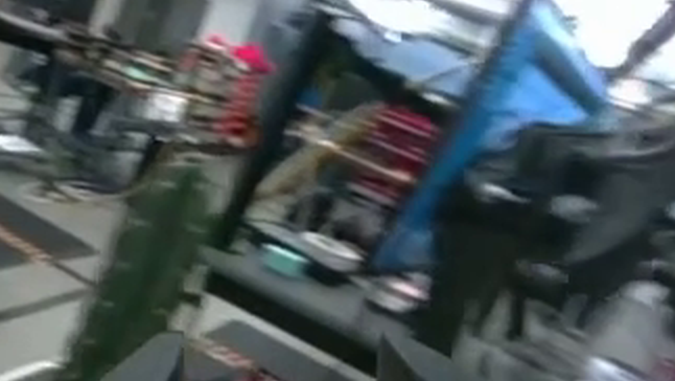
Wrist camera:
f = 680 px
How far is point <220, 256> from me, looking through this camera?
40.4 inches

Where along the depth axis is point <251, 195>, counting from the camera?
41.8 inches

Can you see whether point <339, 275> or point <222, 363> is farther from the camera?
point <222, 363>

